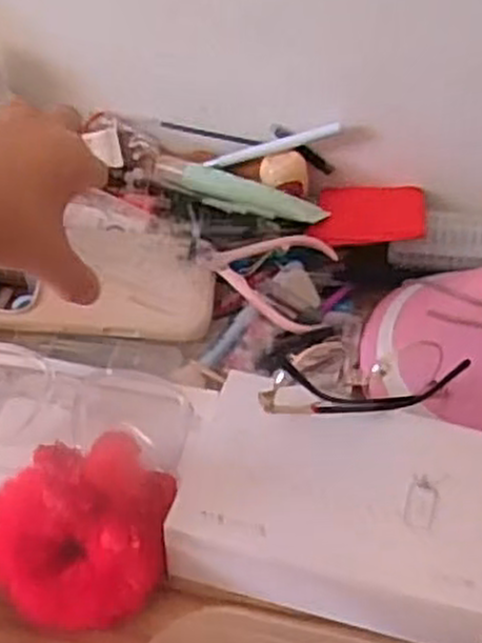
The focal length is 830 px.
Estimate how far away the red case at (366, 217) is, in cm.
55.4
